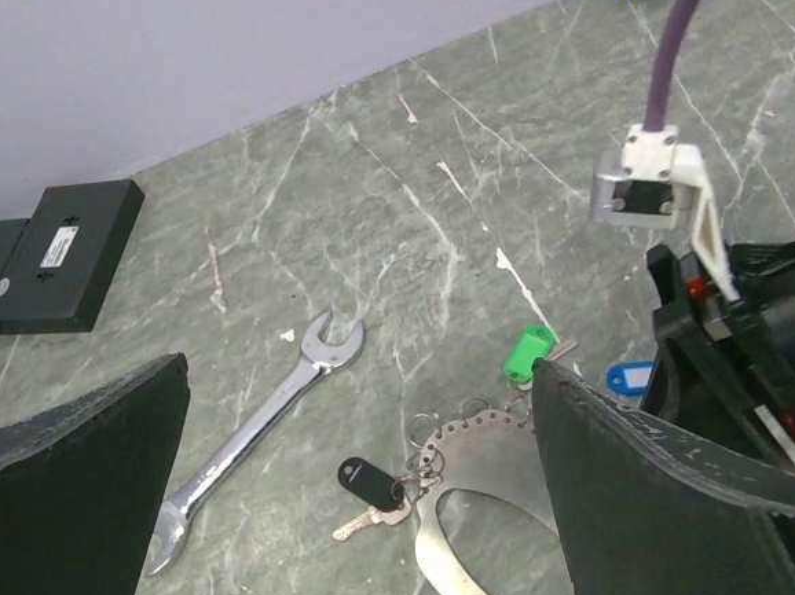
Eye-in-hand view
Looking down from my wrist, is the green-tagged key off to my left? No
Is the wrench at column 321, row 356 sitting left or right of the fingertips? Left
How far does the hand need to go straight ahead to be even with the wrench at column 321, row 356? (in millimetres) No need to be exact. About 166mm
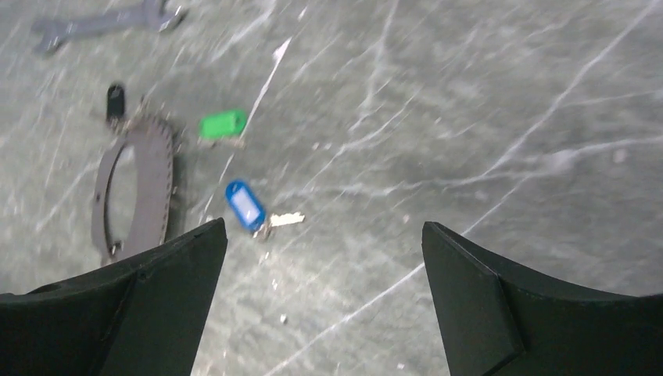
Looking down from my wrist, is the green-tagged key off to my left? Yes
How far does the hand need to go straight ahead to be even with the green-tagged key? (in millimetres) No need to be exact. About 158mm
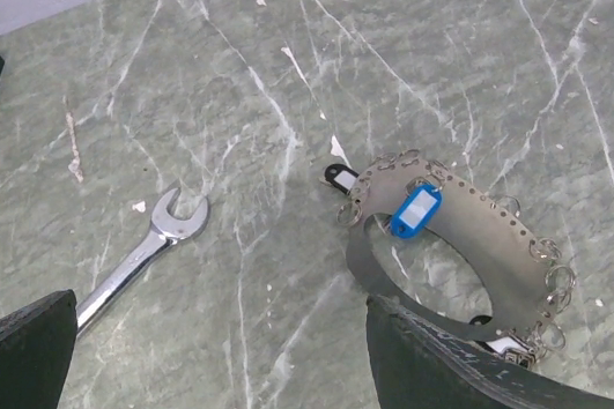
Looking down from my wrist, is the blue-headed key tag off to my left? No
How far does the hand need to go straight ahead to be even with the blue-headed key tag? (in millimetres) No need to be exact. About 187mm
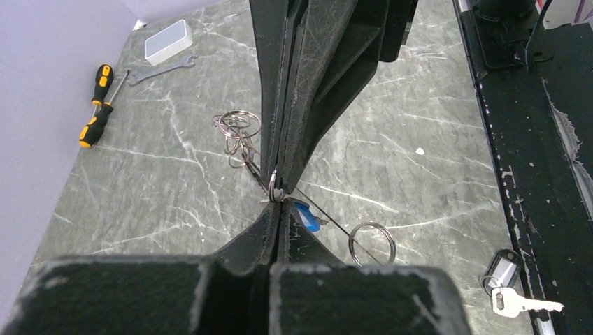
Looking down from my wrist, is the tagged silver key off to my left? No
